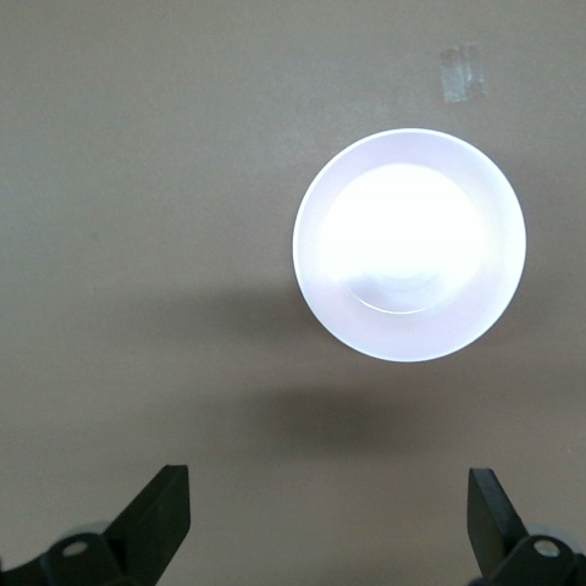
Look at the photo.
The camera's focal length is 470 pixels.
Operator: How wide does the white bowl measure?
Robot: 4.7 in
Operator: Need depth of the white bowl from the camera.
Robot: 11.1 in
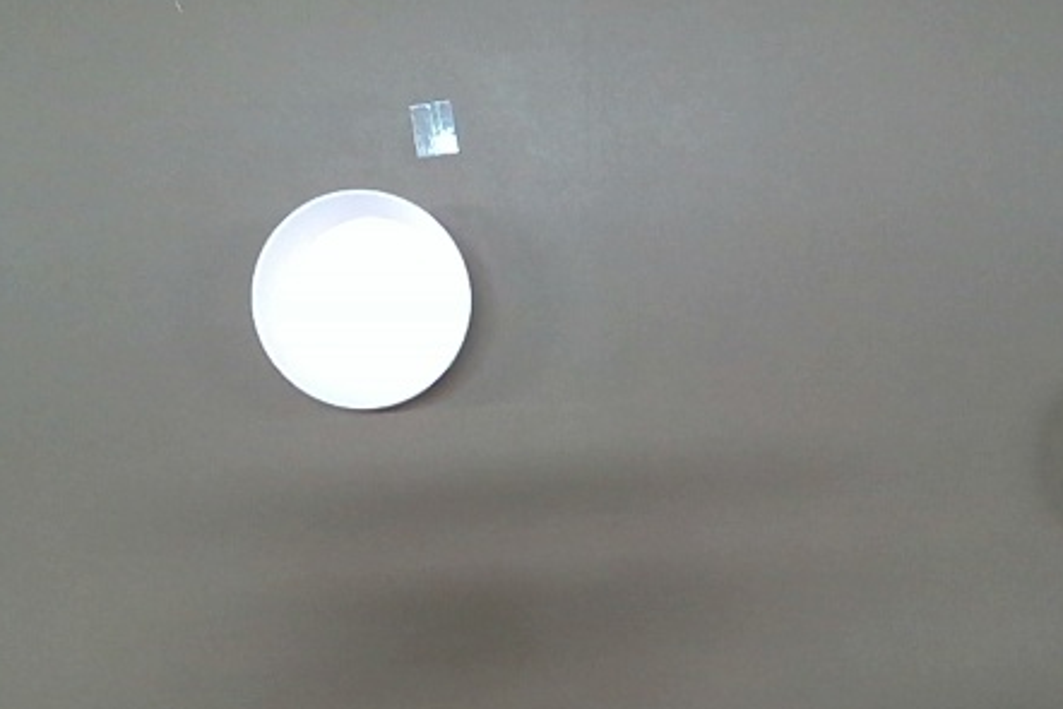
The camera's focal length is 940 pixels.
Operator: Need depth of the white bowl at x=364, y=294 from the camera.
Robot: 21.5 in
